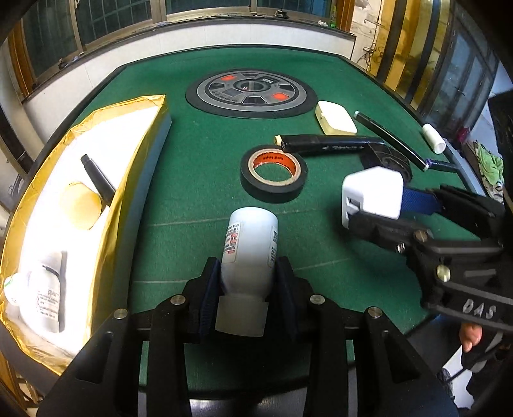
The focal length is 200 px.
Can you tell me whether the gold-edged tray or the black pen is closer to the camera?
(A) the gold-edged tray
(B) the black pen
Answer: A
Can the hand, opened 10 mm, get around the white bottle?
(A) Yes
(B) No
Answer: B
Which is nearer to the camera, would you say: the black tape roll or the white bottle?
(A) the white bottle
(B) the black tape roll
Answer: A
How much distance separates the camera from the yellow-capped jar?
(A) 126 mm
(B) 239 mm
(C) 67 mm
(D) 452 mm
Answer: A
